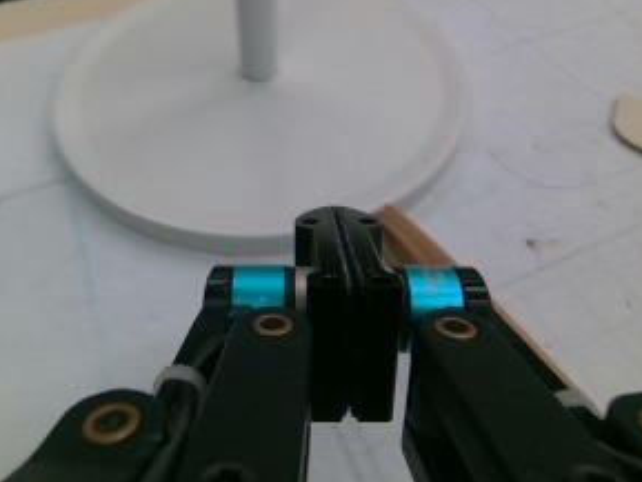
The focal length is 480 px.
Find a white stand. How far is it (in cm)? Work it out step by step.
Pixel: (209, 152)
Edges: (56, 114), (463, 114)
Span in the image = 463 − 56 = 407 px
Physical span ≈ 19.3 cm
Depth = focal length × physical span ÷ span in the image = 480 × 19.3 ÷ 407 = 22.8 cm
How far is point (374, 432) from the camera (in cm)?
15.2
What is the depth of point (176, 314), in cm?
17.9
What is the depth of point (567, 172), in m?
0.217
